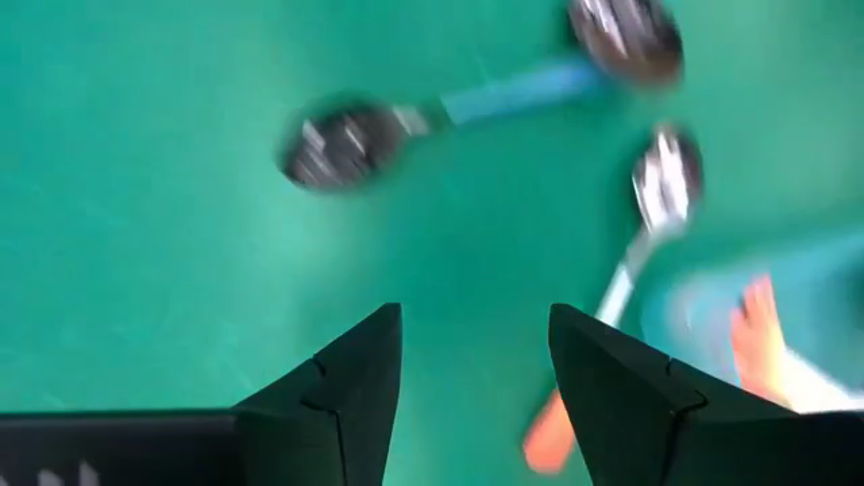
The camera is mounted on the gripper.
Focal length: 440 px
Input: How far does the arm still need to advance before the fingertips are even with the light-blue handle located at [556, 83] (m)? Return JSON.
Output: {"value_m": 0.111}
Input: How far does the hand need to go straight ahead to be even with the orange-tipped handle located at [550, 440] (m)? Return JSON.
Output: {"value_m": 0.051}
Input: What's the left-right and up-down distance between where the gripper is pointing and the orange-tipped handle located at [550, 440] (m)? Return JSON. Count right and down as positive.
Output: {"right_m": 0.039, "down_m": 0.087}
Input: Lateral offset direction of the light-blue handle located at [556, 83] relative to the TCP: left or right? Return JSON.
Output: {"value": "right"}
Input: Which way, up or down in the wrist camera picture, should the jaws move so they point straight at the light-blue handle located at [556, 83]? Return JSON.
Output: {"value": "up"}
